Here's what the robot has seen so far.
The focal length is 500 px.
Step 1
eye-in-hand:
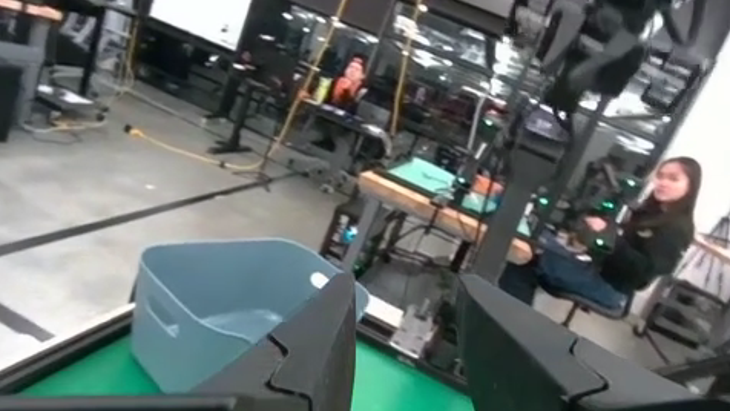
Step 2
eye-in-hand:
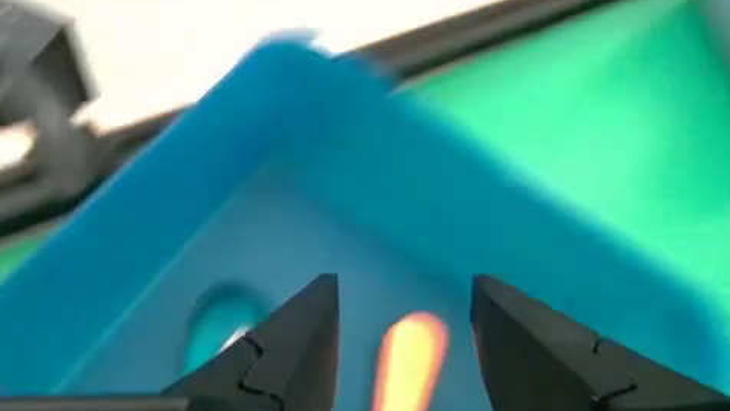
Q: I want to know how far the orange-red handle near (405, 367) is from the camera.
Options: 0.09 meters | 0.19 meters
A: 0.19 meters
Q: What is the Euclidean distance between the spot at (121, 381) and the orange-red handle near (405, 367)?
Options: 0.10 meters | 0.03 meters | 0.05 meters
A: 0.10 meters
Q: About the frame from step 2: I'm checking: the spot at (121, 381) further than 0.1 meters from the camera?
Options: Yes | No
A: Yes
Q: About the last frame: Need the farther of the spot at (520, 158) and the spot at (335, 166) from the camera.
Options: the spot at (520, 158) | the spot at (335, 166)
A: the spot at (520, 158)
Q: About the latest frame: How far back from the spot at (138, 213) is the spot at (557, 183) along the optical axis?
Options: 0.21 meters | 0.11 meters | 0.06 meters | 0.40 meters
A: 0.11 meters
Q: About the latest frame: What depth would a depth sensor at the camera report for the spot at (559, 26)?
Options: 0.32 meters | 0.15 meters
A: 0.32 meters
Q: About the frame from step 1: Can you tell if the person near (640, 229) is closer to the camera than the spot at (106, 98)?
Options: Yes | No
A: Yes
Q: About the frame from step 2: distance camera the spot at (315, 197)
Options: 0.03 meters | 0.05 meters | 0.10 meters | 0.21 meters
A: 0.21 meters
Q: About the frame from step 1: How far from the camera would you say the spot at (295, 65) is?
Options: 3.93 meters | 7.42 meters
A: 3.93 meters
